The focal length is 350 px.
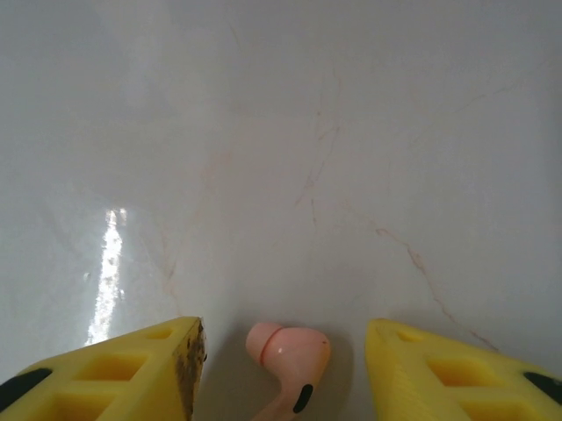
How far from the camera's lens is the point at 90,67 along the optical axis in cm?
12.9

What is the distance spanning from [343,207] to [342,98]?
37mm

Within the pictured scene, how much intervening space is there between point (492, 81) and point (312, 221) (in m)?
0.07

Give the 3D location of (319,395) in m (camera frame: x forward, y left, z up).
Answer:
(0.094, -0.011, -0.051)

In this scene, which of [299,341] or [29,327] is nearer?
[299,341]

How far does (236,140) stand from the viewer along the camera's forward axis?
114 millimetres

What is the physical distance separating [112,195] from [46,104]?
0.157ft

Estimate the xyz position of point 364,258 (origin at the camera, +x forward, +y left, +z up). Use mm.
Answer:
(100, -25, -14)

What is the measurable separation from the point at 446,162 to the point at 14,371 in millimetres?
148

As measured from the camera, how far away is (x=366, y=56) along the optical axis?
0.378ft

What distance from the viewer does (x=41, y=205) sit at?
0.387 feet

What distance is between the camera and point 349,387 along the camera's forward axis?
0.306 ft

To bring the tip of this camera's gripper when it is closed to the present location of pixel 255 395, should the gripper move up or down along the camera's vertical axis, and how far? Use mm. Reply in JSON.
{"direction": "down", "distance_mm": 18}

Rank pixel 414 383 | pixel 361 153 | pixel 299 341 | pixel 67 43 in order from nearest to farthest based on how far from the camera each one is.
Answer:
1. pixel 414 383
2. pixel 299 341
3. pixel 361 153
4. pixel 67 43

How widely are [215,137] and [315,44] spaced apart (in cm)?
4.8

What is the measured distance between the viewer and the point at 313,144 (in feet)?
0.36

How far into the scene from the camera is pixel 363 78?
0.373ft

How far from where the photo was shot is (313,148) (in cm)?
11.0

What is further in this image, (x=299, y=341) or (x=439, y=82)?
(x=439, y=82)

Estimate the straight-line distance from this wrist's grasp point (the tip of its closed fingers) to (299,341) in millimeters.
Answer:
8

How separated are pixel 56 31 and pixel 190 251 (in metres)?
0.11

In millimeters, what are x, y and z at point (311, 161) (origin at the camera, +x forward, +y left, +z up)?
(109, -10, 15)

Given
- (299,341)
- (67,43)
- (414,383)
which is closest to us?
(414,383)

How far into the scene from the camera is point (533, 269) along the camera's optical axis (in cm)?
9.4

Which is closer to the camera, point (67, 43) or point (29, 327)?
point (29, 327)

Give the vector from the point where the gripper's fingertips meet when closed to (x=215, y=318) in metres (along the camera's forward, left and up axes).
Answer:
(0.008, 0.020, 0.002)

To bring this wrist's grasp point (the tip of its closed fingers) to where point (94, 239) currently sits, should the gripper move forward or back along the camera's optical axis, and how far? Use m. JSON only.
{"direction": "forward", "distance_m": 0.019}
